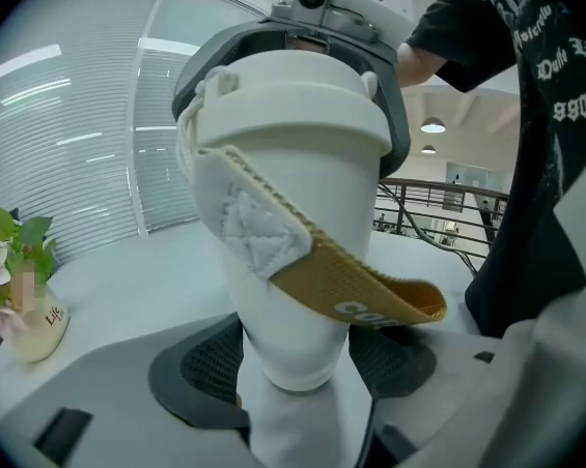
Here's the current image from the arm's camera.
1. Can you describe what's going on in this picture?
A gripper with dark, ridged fingers is around a white cup that has a tan and white strap. A flower pot sits off to the left, and a person in dark clothes with white lettering stands on the right. Blinds and a railing can be seen in the background.
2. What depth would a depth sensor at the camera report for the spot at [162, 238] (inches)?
18.8
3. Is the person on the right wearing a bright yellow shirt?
No, the person's shirt is black with white lettering.
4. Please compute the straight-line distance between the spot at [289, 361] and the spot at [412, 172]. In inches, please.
145.9
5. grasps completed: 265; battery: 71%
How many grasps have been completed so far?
265 grasps
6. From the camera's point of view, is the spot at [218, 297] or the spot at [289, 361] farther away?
spot at [218, 297]
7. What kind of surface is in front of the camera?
It is a smooth white tabletop.
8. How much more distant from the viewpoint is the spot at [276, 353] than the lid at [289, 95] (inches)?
1.5
